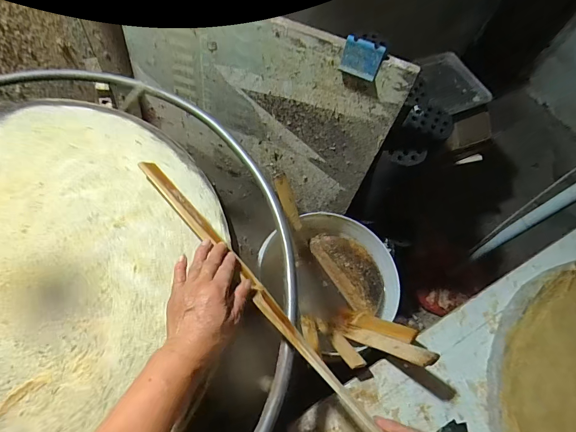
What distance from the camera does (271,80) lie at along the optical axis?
0.704m

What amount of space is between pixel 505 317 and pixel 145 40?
0.925 m

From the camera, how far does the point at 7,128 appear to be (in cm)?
55.1

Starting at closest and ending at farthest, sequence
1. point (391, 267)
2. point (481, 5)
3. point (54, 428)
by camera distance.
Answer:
point (54, 428) < point (391, 267) < point (481, 5)

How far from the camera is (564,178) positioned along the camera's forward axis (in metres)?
0.890

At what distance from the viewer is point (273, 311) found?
451 mm

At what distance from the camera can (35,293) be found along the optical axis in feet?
1.426

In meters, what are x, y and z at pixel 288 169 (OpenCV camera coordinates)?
(-0.001, -0.119, 0.877)

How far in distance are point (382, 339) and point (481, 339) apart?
208mm

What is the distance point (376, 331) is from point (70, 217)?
55.2cm

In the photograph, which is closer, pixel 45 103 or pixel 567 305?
pixel 45 103

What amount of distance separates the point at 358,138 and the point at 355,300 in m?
0.337

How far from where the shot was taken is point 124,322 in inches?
17.16

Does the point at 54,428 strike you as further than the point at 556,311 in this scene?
No

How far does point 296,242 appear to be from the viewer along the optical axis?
74.8cm

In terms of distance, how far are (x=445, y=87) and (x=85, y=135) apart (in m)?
1.111

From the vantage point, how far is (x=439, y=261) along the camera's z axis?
4.539 ft

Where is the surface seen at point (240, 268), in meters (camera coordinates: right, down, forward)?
(-0.066, 0.072, 0.477)

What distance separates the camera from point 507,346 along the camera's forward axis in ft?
2.140

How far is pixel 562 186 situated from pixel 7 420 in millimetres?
1155

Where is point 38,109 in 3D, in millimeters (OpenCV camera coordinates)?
(-429, -184, 571)

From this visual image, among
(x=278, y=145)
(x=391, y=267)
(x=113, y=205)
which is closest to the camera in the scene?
(x=113, y=205)

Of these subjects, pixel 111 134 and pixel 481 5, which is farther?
pixel 481 5
